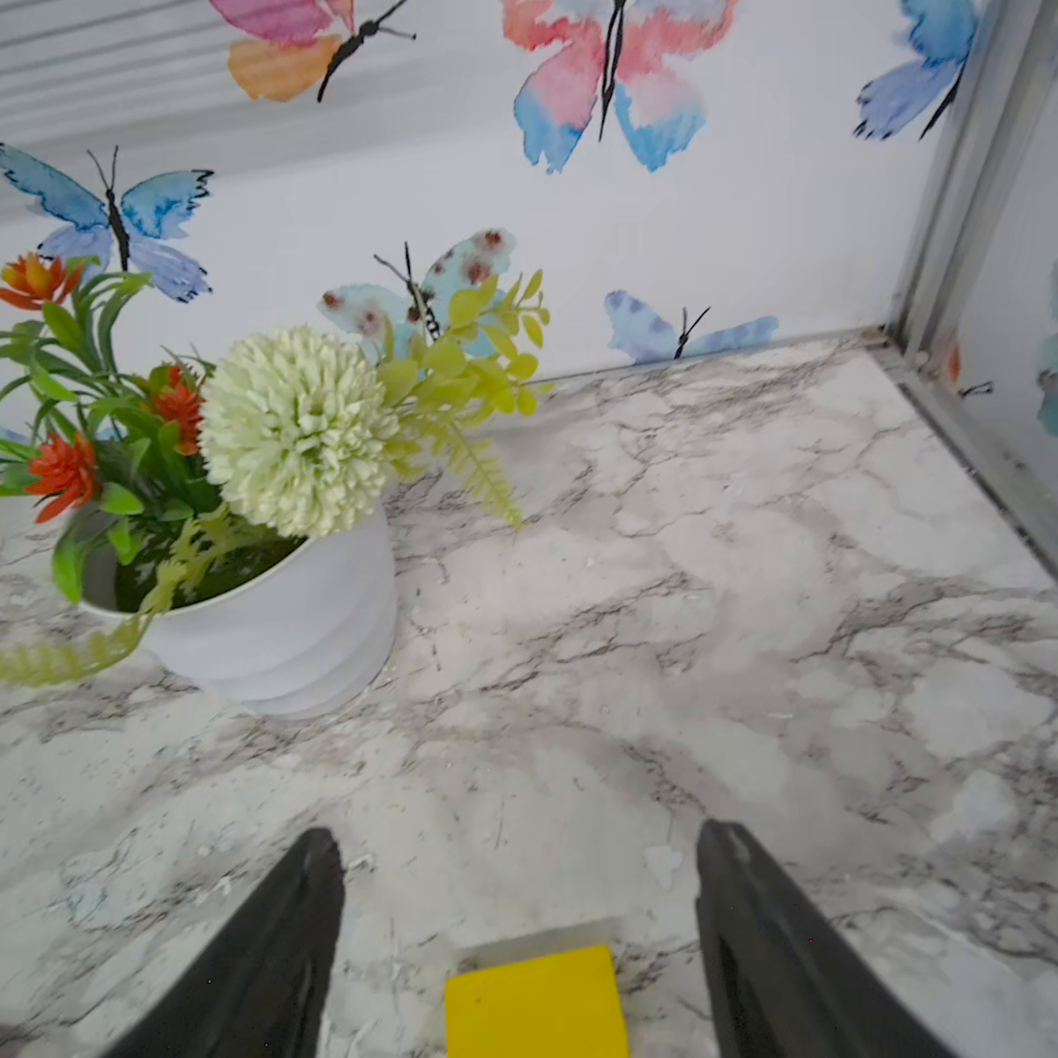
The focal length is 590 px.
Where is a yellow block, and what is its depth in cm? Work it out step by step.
Pixel: (533, 1002)
Opposite edges: (445, 1008), (621, 1001)
Size in the image = √((621 - 445)² + (1008 - 1001)²) = 176 px
Actual size ≈ 6.1 cm
Distance = focal length × actual size / size in the image = 590 × 6.1 / 176 = 20.4 cm
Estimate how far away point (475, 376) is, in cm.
22.4
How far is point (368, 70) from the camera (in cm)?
34.6
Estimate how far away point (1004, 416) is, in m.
0.40
